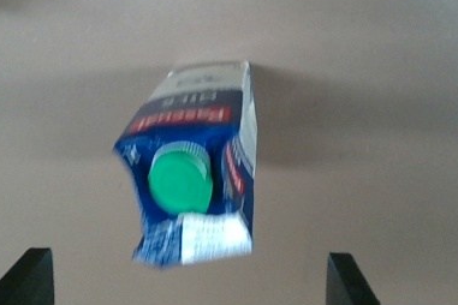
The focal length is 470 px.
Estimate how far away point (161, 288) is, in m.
0.487
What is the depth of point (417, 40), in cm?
40.4
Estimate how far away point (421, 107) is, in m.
0.419
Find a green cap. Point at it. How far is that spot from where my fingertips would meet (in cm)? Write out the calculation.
Where the fingertips would meet: pixel (190, 278), depth ≈ 16.4 cm
Green cap: pixel (180, 172), depth ≈ 23.2 cm
Forward = object depth - fingertip depth = 23.2 - 16.4 = 6.8 cm
Right of the fingertips ≈ -0.9 cm
Down from the fingertips ≈ -2.8 cm
Distance = √(forward² + right² + down²) = √(6.8² + (-0.9)² + (-2.8)²) = 7.4 cm
